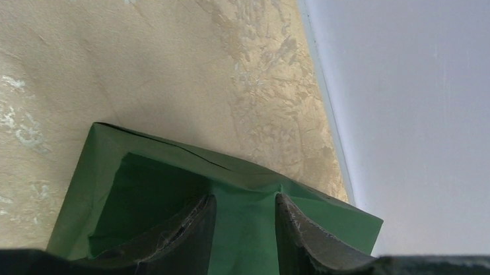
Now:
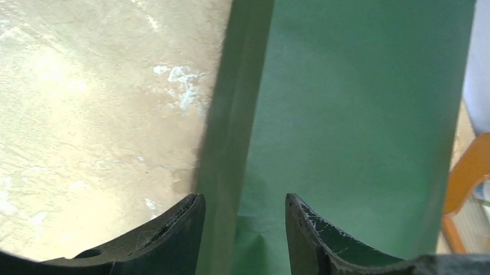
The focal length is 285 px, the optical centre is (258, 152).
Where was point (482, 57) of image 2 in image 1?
[387, 240]
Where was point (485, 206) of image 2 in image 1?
out of view
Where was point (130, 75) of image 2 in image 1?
out of view
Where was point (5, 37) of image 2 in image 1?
out of view
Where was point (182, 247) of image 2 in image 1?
on the gripper
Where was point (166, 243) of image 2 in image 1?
on the gripper
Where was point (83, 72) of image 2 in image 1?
out of view
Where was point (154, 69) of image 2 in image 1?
out of view
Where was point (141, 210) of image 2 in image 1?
out of view
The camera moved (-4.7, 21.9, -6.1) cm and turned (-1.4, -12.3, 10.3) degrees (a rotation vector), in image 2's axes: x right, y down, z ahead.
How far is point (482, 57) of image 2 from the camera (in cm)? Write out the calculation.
In image 1: (387, 240)
Lens distortion: small
Corrected for the turn = (387, 240) rotated by (1.4, 12.3, -10.3) degrees = (484, 211)
Shift in y = 211 − 57 = 154 px
Pixels from centre = 211 − 152 = 59 px
Depth = (focal length × move down − pixels from centre × move ahead) ÷ shift = (285 × 21.9 − 59 × (-6.1)) ÷ 154 = (6241.5 − (-359.9)) ÷ 154 = 6601.4 ÷ 154 = 42.9 cm
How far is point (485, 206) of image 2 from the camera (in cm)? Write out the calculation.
In image 1: out of view, so can't triangulate
Depth ≈ 50.7 cm
